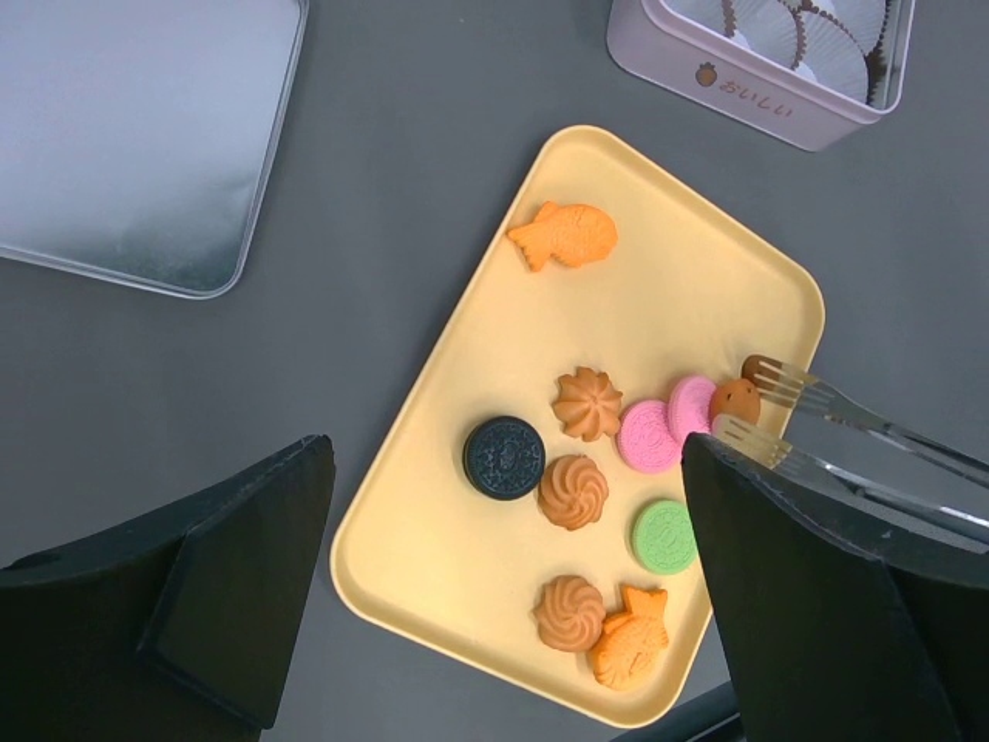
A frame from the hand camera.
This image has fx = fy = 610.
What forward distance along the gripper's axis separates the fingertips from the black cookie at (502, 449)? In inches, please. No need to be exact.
4 inches

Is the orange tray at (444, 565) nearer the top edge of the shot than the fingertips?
no

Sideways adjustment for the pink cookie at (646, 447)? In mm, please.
right: 83 millimetres

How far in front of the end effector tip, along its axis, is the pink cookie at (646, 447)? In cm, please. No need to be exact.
12 centimetres

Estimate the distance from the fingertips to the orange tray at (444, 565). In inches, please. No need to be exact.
8 inches

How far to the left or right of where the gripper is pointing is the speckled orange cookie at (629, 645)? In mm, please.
right: 70 millimetres

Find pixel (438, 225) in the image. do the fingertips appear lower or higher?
lower

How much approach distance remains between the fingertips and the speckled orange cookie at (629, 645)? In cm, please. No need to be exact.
2 centimetres

